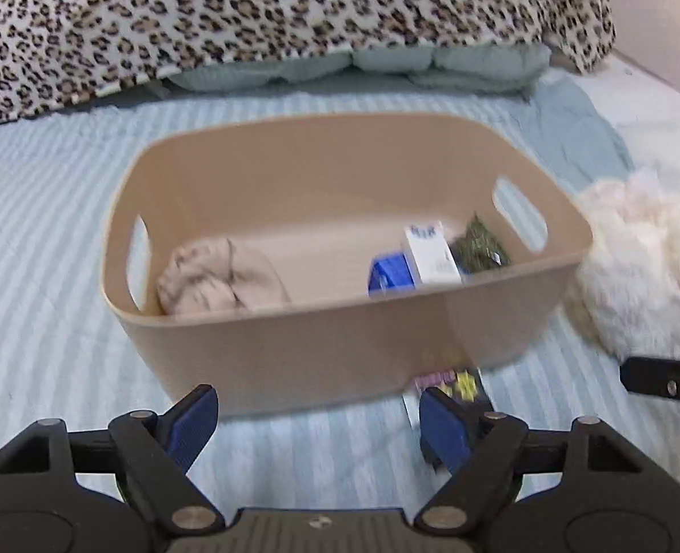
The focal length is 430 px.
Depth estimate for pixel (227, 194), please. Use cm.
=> 34.7
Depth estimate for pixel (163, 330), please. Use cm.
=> 17.3
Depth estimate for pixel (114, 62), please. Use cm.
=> 51.0
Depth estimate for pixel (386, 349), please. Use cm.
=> 22.0
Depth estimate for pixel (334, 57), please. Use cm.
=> 64.0
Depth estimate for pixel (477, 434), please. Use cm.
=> 10.2
